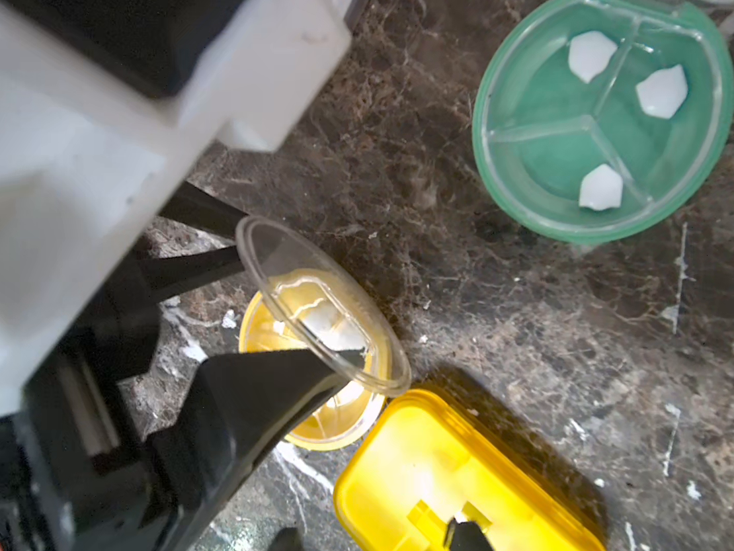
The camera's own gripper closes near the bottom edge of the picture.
(1) How far do the arm's fingertips sit from the rectangular yellow pillbox @ <520, 485>? Give it in millimetres. A rough figure will do.
Solution: 87
(2) Is the green pillbox @ <603, 114> at a distance of less than 70 mm from the tips of the gripper fingers?
Solution: No.
(3) Estimate how far the round yellow pillbox @ <328, 430> sits to the left or right of the gripper tips. Give it in millimetres. A rough figure will do. Count right as positive.
Solution: -23
